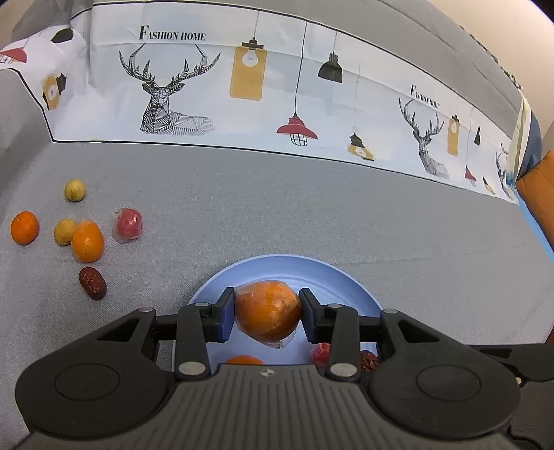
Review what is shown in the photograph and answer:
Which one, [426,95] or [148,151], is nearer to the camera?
[148,151]

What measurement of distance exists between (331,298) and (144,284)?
180 millimetres

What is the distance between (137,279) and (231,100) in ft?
1.136

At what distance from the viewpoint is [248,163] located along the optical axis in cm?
36.4

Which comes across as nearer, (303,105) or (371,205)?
(371,205)

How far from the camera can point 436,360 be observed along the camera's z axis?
0.054 meters

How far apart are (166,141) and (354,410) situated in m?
0.392

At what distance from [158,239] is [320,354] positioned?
18.9 cm

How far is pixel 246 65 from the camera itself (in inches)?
15.95

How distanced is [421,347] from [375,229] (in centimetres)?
30.7

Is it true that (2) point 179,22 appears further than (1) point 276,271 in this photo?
Yes

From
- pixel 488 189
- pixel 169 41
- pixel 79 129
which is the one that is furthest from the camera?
pixel 488 189

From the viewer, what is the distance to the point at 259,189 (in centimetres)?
33.6

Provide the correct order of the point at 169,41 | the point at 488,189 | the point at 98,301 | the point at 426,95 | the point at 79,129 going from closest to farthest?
the point at 98,301
the point at 79,129
the point at 169,41
the point at 426,95
the point at 488,189

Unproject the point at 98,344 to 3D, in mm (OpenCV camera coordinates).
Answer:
(-53, 35, 61)

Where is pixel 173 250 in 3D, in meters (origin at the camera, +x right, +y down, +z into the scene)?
(-0.095, 0.018, 0.245)

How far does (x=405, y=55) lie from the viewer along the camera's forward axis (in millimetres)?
449

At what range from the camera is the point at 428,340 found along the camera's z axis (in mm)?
68

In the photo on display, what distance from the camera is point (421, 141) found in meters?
0.557

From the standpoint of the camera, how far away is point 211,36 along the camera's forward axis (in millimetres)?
366

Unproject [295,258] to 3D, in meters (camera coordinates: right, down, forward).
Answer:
(0.025, 0.025, 0.245)

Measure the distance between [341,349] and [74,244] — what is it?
235mm

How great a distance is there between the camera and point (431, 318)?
26.6 cm
